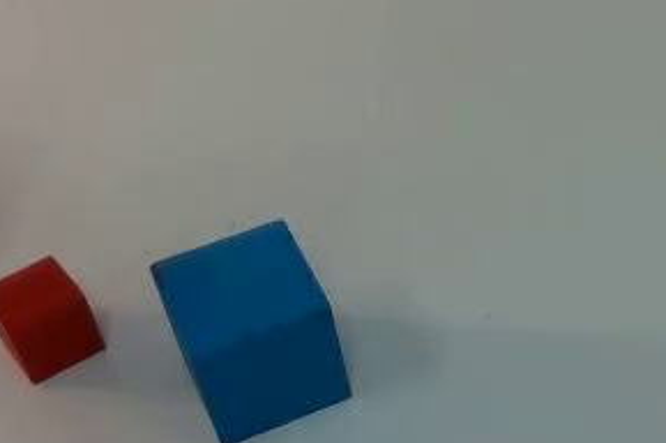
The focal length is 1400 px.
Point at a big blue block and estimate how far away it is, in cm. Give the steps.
Pixel: (254, 331)
Edge pixels: (220, 242), (291, 419)
Apparent span = sqrt((291 - 220)**2 + (419 - 242)**2) = 191 px
Real span ~ 6.6 cm
Distance = focal length * real span / apparent span = 1400 * 6.6 / 191 = 48.4 cm
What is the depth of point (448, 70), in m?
0.63
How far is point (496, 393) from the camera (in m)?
0.51
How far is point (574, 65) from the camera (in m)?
0.63
